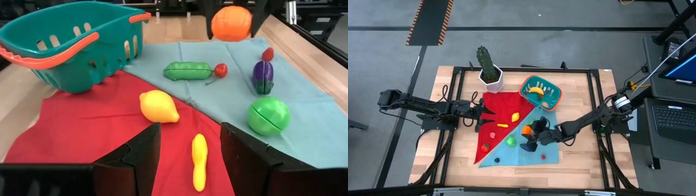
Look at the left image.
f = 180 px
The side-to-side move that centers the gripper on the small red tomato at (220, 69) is 0.071 m right.
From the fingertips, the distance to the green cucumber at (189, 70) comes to 0.210 m.
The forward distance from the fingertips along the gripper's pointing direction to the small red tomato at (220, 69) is 0.220 m.
